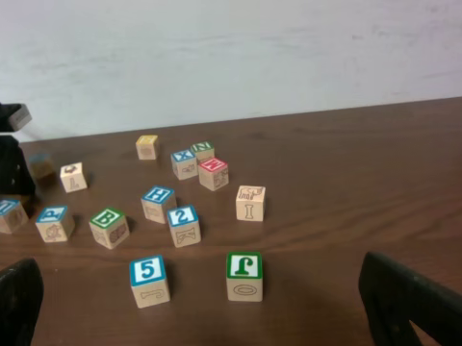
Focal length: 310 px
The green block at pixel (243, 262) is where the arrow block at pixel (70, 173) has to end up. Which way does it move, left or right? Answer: right
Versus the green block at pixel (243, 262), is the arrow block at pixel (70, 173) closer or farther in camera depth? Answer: farther
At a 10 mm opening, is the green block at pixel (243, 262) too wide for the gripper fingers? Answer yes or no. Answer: yes
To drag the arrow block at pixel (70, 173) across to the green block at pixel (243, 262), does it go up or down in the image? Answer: down
